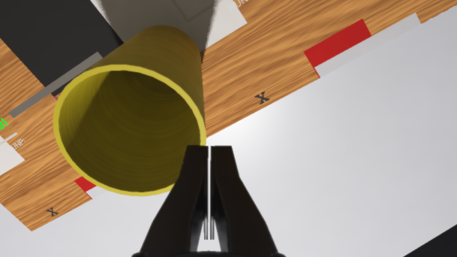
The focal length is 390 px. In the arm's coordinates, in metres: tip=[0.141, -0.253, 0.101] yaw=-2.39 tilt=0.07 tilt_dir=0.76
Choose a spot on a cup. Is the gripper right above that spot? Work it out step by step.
Cup: pixel (134, 113)
Where the gripper would land: (222, 52)
Error right in the image: about -0.059 m
Error up in the image: about -0.032 m
Image right, in the arm's axes = (cos(yaw), sin(yaw)) = (cos(-2.39), sin(-2.39)) = (-0.731, -0.683)
Image up, in the arm's axes = (-sin(yaw), cos(yaw)) = (0.683, -0.731)
Move = error right * image right + error up * image up = -0.059 * (-0.731, -0.683) + (-0.032) * (0.683, -0.731) = (0.021, 0.064) m
Target = tip + move = (0.141, -0.253) + (0.021, 0.064) = (0.162, -0.189) m
Distance to move = sqrt(0.021^2 + 0.064^2) = 0.067 m
Lined up (within 0.02 m)? 0.067 >= 0.02, so no
